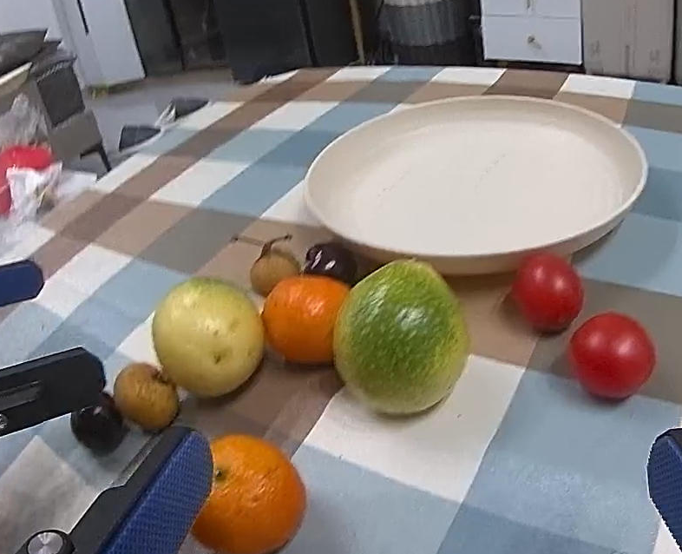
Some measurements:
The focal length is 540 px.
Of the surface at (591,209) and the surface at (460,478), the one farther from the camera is the surface at (591,209).
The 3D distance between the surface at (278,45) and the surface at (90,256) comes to 2112 mm.
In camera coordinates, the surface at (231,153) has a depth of 486 mm.
